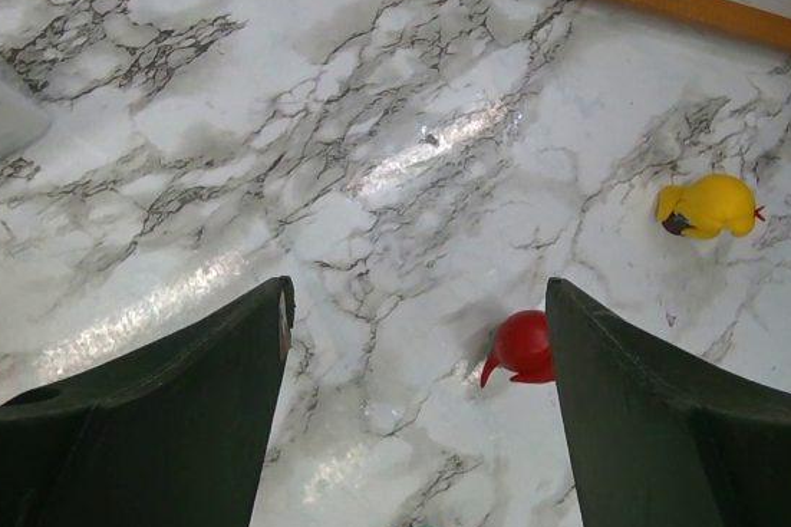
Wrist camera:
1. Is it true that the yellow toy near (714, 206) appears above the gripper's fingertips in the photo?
Yes.
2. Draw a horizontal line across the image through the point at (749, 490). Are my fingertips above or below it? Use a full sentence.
The fingertips appear above the point at (749, 490) in the image.
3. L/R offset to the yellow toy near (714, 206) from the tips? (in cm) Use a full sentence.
Measured left/right from the fingertips, the yellow toy near (714, 206) sits 15.6 cm to the right.
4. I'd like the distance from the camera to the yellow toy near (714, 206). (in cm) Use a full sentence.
The yellow toy near (714, 206) appears at a camera distance of 30.6 cm.
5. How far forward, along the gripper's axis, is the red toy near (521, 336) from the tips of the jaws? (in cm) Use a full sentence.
Projected onto the approach axis, the distance from the fingertips to the red toy near (521, 336) comes to 5.1 cm.
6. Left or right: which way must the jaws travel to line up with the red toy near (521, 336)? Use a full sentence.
Compared with the jaws, the red toy near (521, 336) is off to the right.
